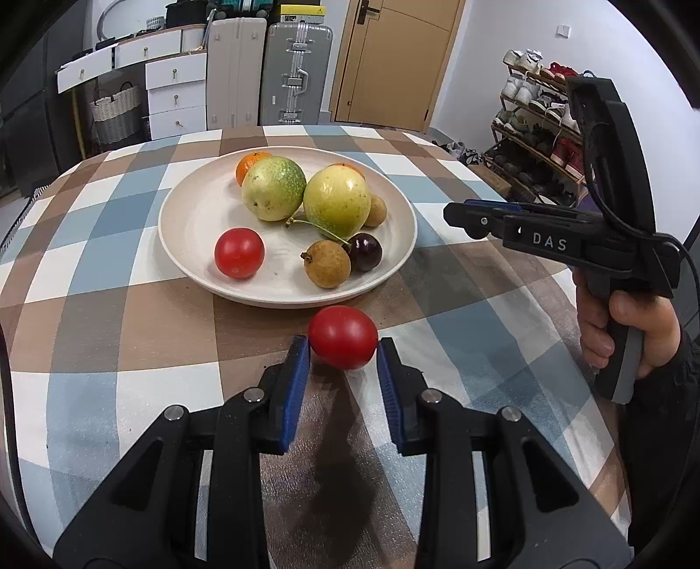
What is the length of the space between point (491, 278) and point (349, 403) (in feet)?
0.577

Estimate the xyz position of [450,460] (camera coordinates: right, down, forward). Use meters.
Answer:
(0.026, 0.045, 0.050)

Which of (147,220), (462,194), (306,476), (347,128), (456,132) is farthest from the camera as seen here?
(456,132)

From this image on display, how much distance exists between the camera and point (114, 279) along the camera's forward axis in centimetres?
14.8

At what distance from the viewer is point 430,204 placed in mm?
293

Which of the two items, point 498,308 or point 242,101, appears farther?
point 242,101

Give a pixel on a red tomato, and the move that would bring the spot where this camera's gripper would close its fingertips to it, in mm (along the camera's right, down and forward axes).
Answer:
[343,336], offset (1, -7, -12)

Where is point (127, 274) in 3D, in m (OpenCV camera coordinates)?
(-0.161, 0.000, 0.154)

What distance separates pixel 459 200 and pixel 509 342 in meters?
0.207

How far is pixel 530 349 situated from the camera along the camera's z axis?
17.4 cm

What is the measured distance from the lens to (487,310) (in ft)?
0.643

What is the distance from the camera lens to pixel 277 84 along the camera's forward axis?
1135 mm

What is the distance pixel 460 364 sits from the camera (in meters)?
0.158

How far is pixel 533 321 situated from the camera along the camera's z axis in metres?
0.196

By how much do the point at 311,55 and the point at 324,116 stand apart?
2.854 ft

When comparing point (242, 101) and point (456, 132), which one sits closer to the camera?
point (242, 101)

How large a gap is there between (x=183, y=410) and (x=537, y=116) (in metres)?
1.879

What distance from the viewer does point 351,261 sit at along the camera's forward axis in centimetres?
17.9
